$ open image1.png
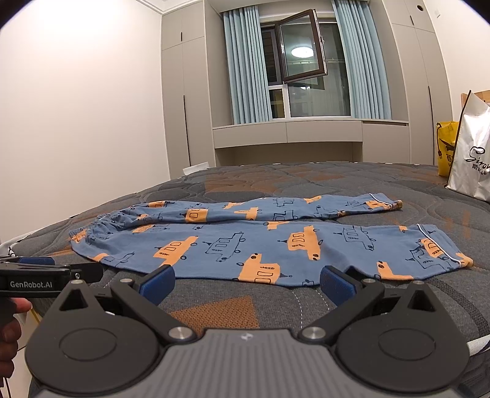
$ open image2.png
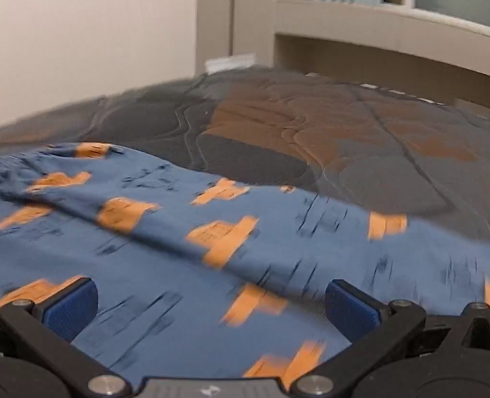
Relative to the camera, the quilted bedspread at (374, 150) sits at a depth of 60.9cm.
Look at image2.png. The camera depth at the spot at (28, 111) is 138.5cm.
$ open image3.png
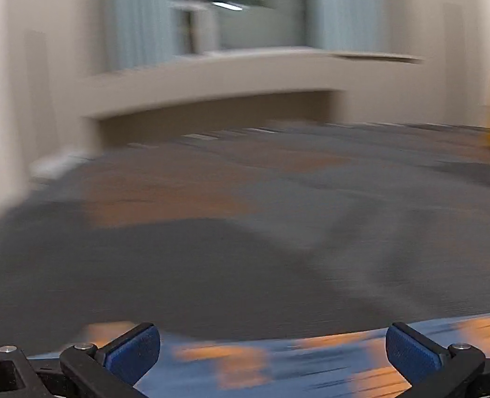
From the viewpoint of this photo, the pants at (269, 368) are 21.8cm away.
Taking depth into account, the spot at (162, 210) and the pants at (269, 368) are 42.8cm apart.
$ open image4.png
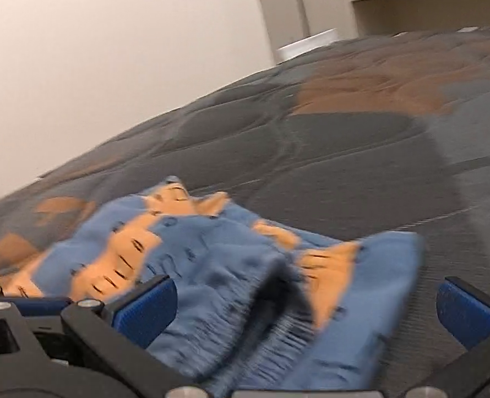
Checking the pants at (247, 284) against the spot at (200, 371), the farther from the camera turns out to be the pants at (247, 284).
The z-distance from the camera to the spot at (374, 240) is 21.7cm.
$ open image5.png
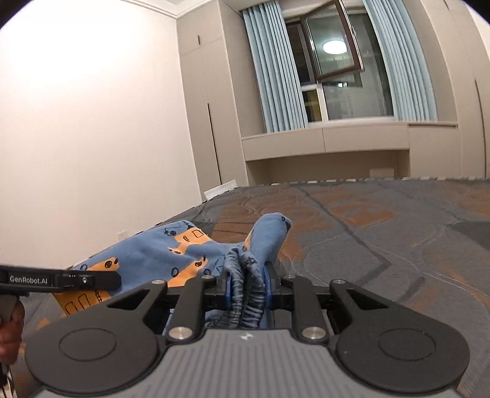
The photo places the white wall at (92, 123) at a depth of 125.8cm.
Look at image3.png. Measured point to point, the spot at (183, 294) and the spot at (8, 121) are 203.8cm apart.
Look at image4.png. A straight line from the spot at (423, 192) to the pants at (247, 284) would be 19.3cm long.
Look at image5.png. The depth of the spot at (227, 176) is 208.7cm.
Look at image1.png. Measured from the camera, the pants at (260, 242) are 32.1cm away.
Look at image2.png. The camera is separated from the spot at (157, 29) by 184.7cm.
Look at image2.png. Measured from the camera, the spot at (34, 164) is 39.1cm away.
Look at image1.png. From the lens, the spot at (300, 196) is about 59.6cm away.
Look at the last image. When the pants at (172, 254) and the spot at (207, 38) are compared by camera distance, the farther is the spot at (207, 38).
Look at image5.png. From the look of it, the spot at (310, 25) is 186.3cm from the camera.
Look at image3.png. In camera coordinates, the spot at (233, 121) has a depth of 219.0cm.
